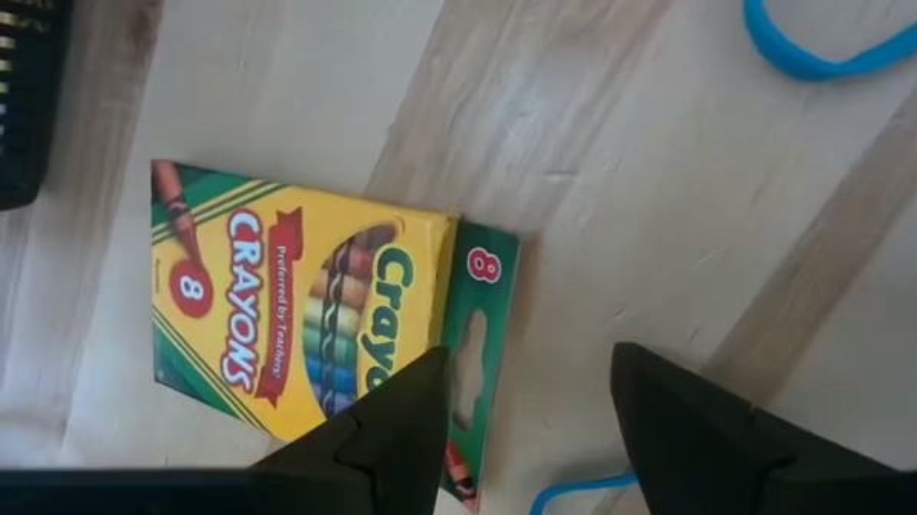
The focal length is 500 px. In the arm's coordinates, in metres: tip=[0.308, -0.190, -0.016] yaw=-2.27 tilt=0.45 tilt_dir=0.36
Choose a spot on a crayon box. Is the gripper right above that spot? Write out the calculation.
Crayon box: at (315, 282)
Where the gripper would land: (543, 363)
Gap right in the picture: about -0.055 m
Gap up in the picture: about 0.016 m
Picture right, in the arm's axes = (cos(yaw), sin(yaw)) = (cos(-2.27), sin(-2.27)) = (-0.644, -0.765)
Picture up, in the arm's axes = (-sin(yaw), cos(yaw)) = (0.765, -0.644)
Move = gap right * picture right + gap up * picture up = -0.055 * (-0.644, -0.765) + 0.016 * (0.765, -0.644) = (0.048, 0.032) m
New position = tip + move = (0.308, -0.190) + (0.048, 0.032) = (0.356, -0.158) m
Distance to move = sqrt(0.048^2 + 0.032^2) = 0.058 m
Lined up (within 0.02 m)? 0.058 >= 0.02, so no
